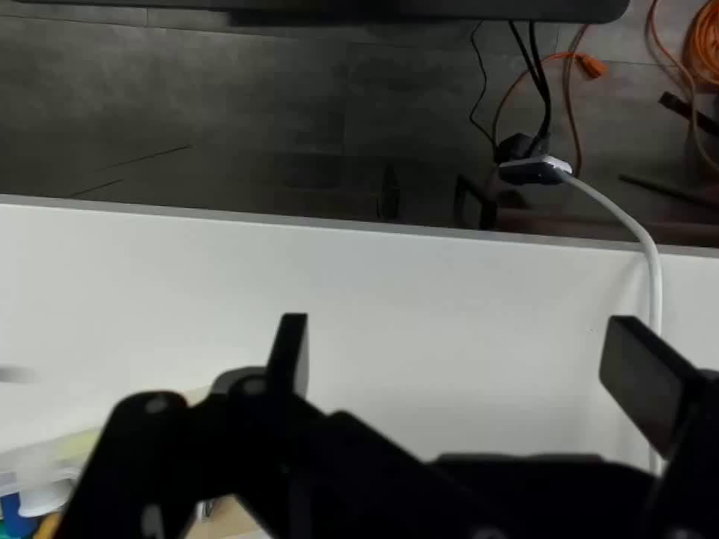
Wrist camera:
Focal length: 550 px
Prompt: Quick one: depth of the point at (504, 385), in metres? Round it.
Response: 0.53 metres.

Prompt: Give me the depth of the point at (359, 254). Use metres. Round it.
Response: 0.50 metres.

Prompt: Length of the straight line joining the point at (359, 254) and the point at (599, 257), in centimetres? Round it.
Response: 21 centimetres.

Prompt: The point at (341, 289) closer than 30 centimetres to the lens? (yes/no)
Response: No.

